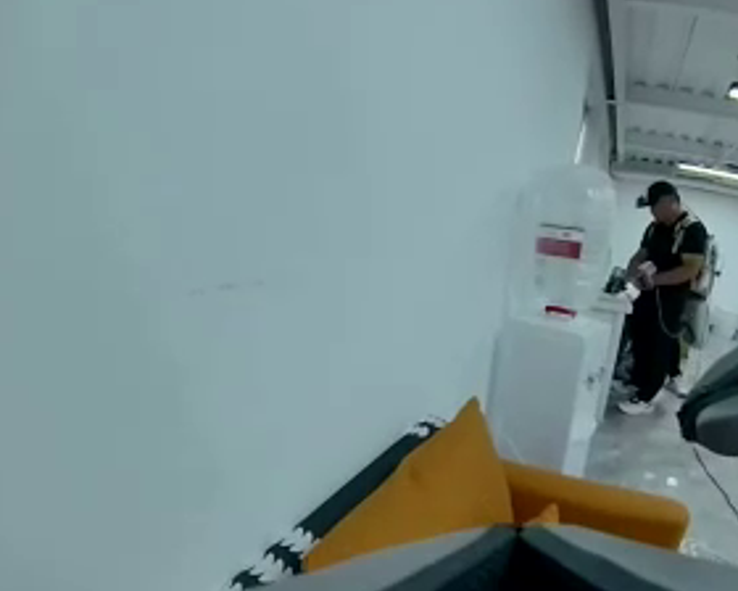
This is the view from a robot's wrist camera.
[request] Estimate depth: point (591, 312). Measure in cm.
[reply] Around 127.1 centimeters.
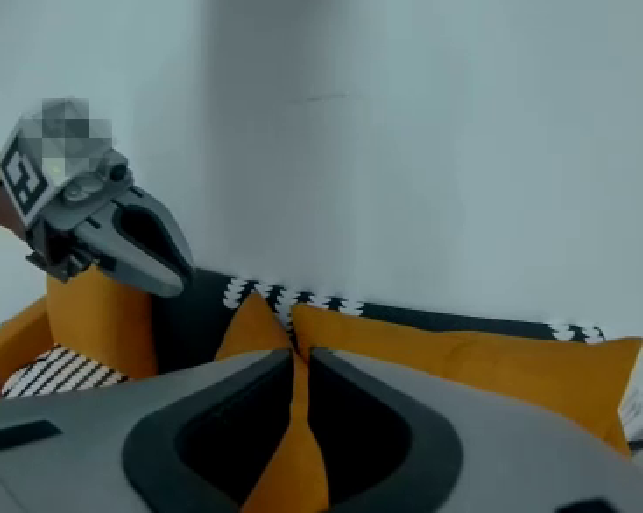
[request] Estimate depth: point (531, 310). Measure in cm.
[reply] Around 42.5 centimeters.
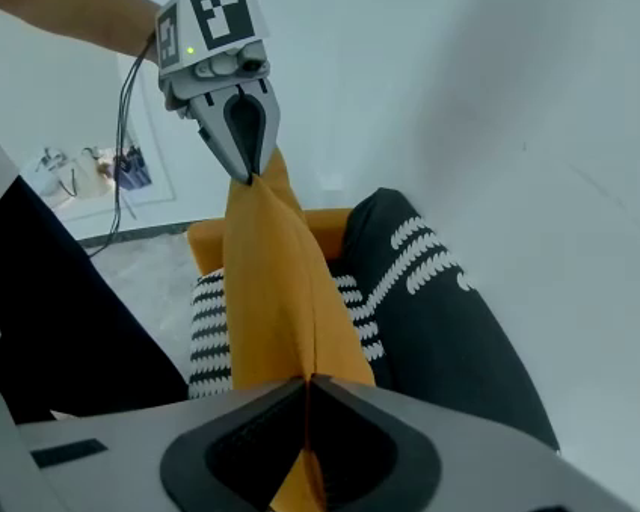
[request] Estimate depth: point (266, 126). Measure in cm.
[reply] Around 23.5 centimeters.
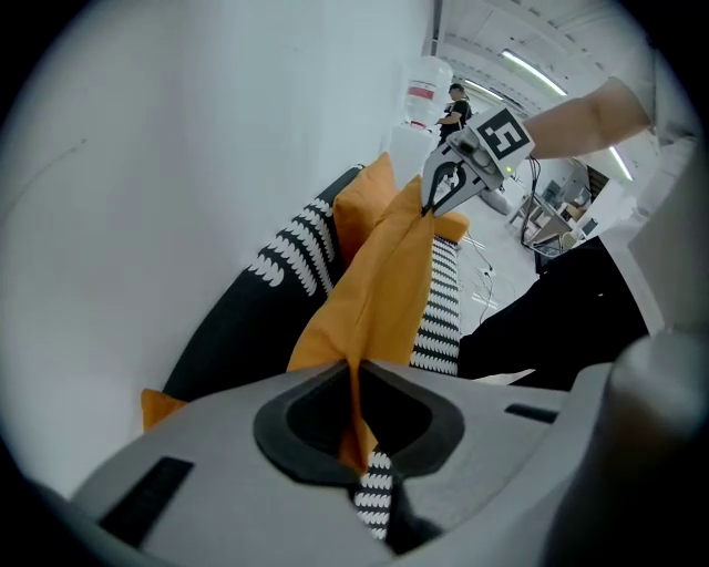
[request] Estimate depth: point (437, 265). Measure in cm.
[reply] Around 77.2 centimeters.
